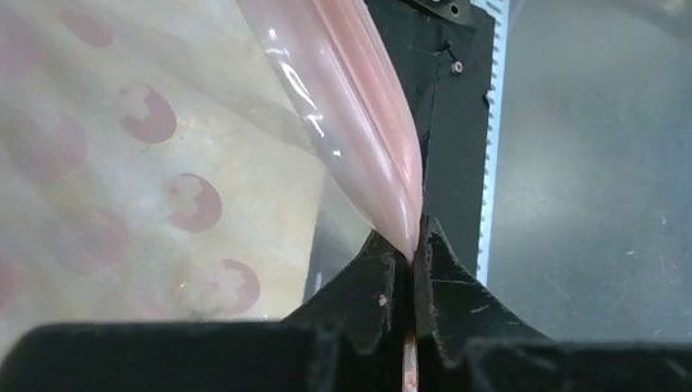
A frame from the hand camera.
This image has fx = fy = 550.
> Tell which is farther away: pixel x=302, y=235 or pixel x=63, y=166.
pixel x=302, y=235
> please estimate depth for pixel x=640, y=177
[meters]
0.494
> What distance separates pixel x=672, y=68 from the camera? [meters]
0.560
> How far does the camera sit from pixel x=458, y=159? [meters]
0.360
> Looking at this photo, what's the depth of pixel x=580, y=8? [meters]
0.470
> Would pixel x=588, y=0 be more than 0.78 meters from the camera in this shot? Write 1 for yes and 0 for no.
0
